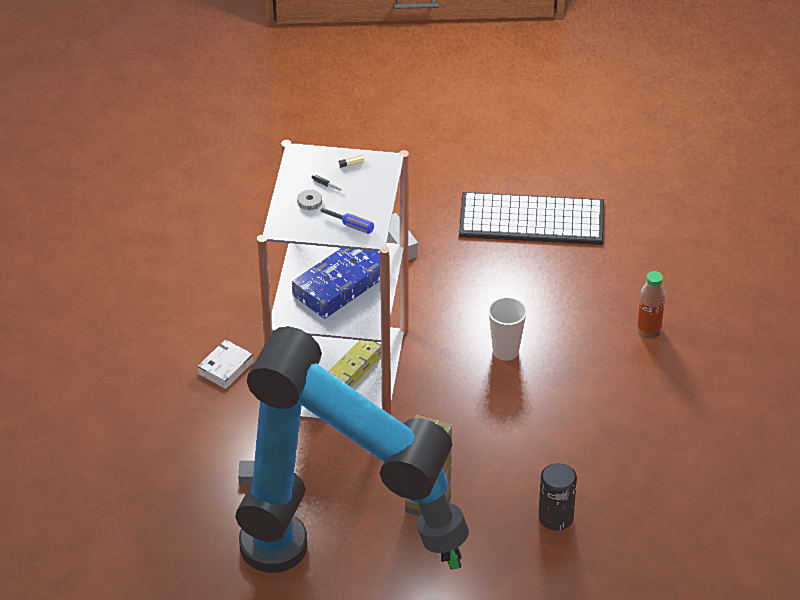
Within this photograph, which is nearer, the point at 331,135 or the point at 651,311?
the point at 651,311

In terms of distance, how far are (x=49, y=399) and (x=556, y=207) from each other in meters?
1.15

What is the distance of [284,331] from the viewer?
12.484 ft

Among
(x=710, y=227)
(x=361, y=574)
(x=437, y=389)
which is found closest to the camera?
(x=361, y=574)

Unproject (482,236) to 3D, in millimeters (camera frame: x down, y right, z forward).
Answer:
(-133, 173, 4745)

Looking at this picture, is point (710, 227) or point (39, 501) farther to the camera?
point (710, 227)

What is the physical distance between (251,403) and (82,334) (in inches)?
15.60

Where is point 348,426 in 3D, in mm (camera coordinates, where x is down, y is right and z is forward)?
(213, -87, 3810)

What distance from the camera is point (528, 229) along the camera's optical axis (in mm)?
4747

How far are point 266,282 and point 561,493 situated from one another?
661 mm

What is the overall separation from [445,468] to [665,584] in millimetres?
451

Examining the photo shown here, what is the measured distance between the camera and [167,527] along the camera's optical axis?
13.813 feet

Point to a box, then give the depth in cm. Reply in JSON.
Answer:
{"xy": [225, 364], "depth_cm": 446.6}

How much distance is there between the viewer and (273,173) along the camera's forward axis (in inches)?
192.80

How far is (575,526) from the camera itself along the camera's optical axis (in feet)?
13.81

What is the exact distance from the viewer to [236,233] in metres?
4.76

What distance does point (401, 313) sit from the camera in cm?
451.8

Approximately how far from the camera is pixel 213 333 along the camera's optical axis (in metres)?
4.56
